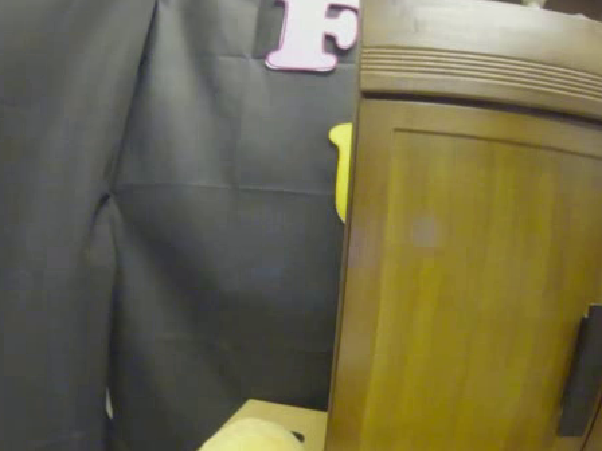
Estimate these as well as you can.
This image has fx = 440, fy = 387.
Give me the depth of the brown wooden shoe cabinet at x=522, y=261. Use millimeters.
About 375 millimeters
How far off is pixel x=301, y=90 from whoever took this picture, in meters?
About 1.080 meters
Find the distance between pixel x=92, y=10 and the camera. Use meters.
About 0.922 meters
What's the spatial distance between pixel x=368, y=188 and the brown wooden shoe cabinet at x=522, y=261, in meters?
About 0.168 meters
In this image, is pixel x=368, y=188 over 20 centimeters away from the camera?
Yes
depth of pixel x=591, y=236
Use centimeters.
About 35.9 centimeters
